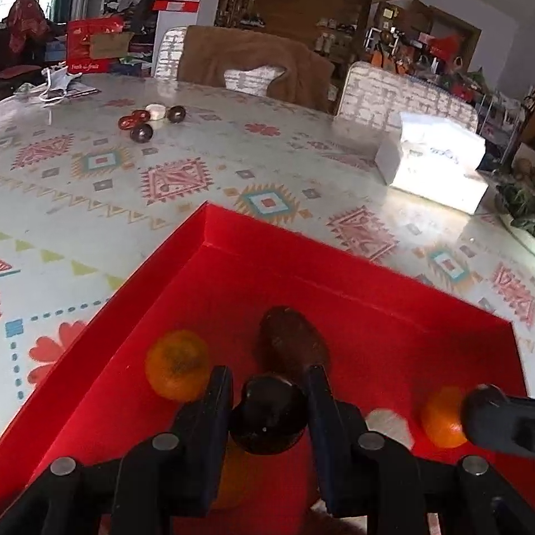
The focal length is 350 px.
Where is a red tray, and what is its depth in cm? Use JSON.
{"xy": [361, 266], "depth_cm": 21.4}
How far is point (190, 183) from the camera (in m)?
0.308
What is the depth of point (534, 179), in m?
2.590
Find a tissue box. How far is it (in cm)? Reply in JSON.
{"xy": [437, 160], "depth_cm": 37.4}
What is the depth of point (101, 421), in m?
0.136
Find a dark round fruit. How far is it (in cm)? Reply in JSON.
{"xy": [269, 414], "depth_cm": 10.2}
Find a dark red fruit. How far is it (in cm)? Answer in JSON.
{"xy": [291, 342], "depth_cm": 16.5}
